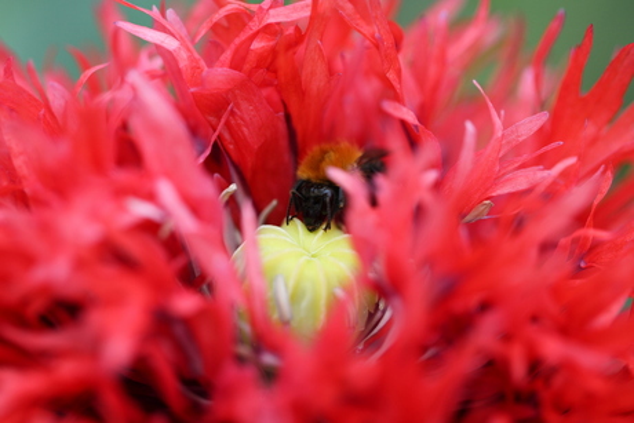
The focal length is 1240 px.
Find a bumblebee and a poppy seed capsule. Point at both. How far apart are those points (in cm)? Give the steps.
Bumblebee: at (324, 190), depth ≈ 16.2 cm
Poppy seed capsule: at (308, 274), depth ≈ 15.0 cm
Difference in the image plane ≈ 1.1 cm
Depth difference = 16.2 - 15.0 = 1.2 cm
Straight-line distance = √(difference in the image plane² + depth difference²) = √(1.1² + 1.2²) = 1.6 cm
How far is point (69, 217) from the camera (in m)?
0.12
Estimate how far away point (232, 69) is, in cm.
15.4
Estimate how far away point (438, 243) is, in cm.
12.7
